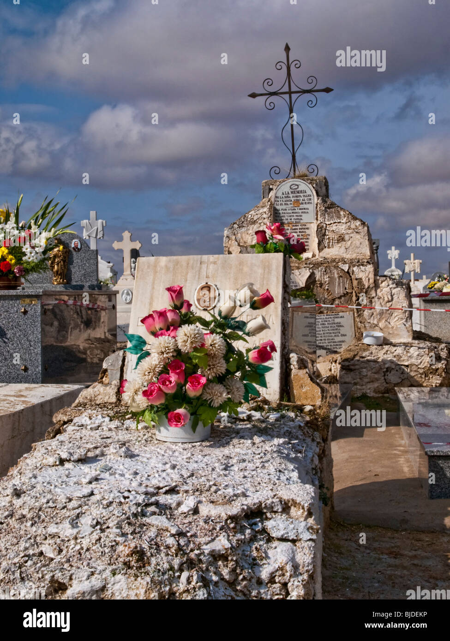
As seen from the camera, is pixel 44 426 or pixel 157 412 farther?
pixel 44 426

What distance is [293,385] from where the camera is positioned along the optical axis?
215 inches

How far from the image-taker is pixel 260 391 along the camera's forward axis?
13.6 ft

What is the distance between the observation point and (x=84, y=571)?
1688 millimetres

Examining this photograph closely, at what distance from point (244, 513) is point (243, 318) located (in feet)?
8.17

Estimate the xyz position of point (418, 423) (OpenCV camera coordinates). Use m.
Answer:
(1.84, 0.98, 5.29)

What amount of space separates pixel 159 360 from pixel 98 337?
4450 mm

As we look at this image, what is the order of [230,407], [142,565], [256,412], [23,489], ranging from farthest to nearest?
[256,412] → [230,407] → [23,489] → [142,565]

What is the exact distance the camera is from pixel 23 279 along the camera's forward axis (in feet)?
24.9

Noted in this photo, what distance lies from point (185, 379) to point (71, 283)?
211 inches

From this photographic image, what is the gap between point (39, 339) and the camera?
5.95 m

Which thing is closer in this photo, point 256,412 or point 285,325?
point 256,412

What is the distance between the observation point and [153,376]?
2.70 m

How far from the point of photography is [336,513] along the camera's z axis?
4.17 meters

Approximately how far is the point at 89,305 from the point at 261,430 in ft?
13.8

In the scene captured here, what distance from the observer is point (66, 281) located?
769 cm

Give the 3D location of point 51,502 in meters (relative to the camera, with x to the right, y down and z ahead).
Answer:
(-0.64, 0.67, 2.04)

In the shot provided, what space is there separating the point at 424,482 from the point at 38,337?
406cm

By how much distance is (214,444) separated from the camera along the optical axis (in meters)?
2.80

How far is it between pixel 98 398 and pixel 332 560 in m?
1.97

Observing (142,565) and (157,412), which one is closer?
(142,565)

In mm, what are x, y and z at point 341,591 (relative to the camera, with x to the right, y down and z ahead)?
(560, 1307, 2676)

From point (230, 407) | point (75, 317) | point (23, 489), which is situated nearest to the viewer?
point (23, 489)
